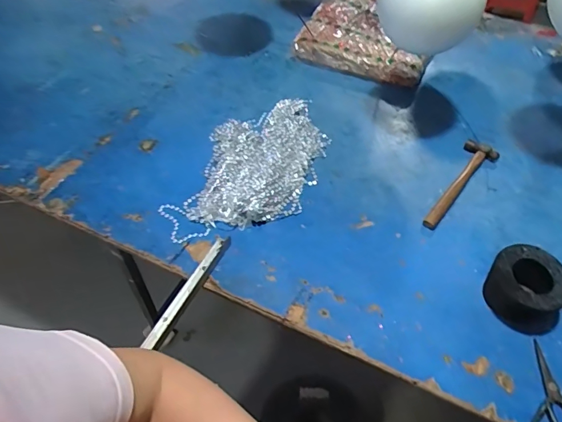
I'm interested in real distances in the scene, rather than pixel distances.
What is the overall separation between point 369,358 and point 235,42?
1.031 metres

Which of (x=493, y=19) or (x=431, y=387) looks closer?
(x=431, y=387)

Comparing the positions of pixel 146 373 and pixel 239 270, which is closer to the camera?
pixel 146 373

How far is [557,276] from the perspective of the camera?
2.256 feet

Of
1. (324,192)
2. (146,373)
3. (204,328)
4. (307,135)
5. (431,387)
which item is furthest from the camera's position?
(204,328)

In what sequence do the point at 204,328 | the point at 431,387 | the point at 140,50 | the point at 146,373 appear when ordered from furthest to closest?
the point at 204,328
the point at 140,50
the point at 431,387
the point at 146,373

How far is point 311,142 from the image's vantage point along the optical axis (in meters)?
0.965

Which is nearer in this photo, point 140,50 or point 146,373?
point 146,373

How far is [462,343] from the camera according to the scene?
686mm

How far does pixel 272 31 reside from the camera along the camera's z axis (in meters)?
1.314

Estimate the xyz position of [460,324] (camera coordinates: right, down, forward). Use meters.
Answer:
(0.301, 0.190, 0.711)

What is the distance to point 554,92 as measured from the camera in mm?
1130

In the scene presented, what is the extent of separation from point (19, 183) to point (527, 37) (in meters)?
1.475

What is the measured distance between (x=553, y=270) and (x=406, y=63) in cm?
63.1

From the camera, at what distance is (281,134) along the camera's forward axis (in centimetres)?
96.5

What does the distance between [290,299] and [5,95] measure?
1.025 meters

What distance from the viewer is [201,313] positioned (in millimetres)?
1520

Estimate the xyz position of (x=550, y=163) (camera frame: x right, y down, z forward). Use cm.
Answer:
(61.0, -10.8, 96.0)

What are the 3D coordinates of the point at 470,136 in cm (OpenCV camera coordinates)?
(45.3, -17.7, 101.6)

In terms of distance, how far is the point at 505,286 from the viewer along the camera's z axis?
0.681 meters

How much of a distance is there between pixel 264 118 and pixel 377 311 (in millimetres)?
534

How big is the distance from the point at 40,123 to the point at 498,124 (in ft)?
3.733

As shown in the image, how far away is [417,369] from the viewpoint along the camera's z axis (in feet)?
2.161
